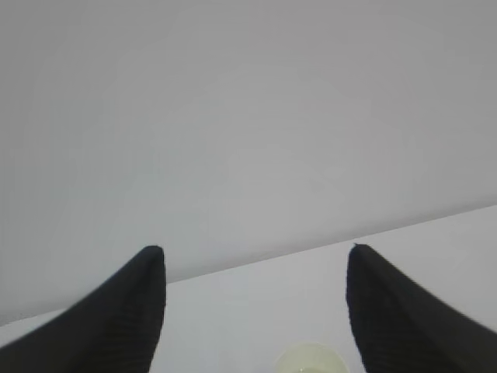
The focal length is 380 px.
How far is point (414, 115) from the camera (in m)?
0.555
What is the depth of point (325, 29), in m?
0.469
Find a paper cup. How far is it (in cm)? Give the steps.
Position in the image: (311, 360)
Edges: (280, 358), (340, 358)
Apparent size = 340 − 280 = 60 px
Physical size ≈ 5.5 cm
Distance from the camera = focal length × physical size / apparent size = 380 × 5.5 / 60 = 34.8 cm
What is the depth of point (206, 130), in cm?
49.9
